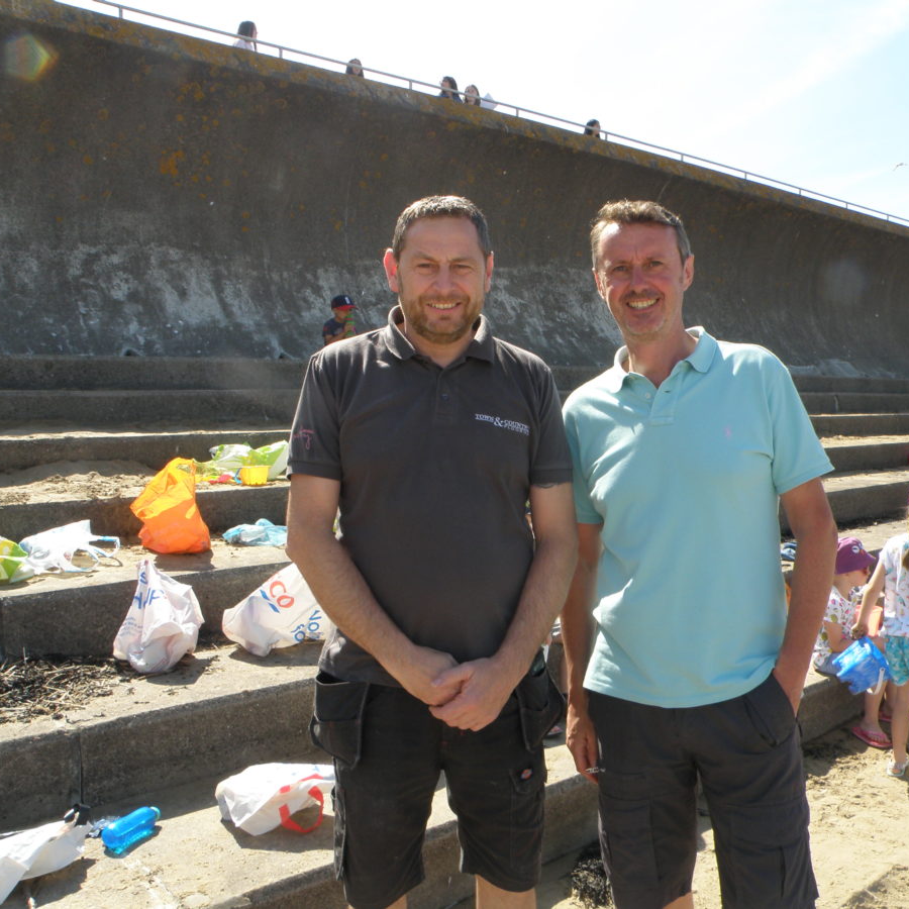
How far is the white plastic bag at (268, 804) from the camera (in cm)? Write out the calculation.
Edges: (215, 793), (334, 785)
True size ≈ 33.9 cm
Apparent size = √((334 − 215)² + (793 − 785)²) = 119 px
Focal length ≈ 840 px
Depth = focal length × true size / apparent size = 840 × 33.9 / 119 = 239.3 cm
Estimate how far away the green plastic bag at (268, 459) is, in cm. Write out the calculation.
Edges: (248, 457), (288, 457)
True size ≈ 22.7 cm
Apparent size = 288 − 248 = 40 px
Depth = focal length × true size / apparent size = 840 × 22.7 / 40 = 476.7 cm
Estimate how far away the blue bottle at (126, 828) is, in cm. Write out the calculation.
Edges: (102, 844), (160, 815)
True size ≈ 17.6 cm
Apparent size = √((160 − 102)² + (844 − 815)²) = 65 px
Depth = focal length × true size / apparent size = 840 × 17.6 / 65 = 227.4 cm
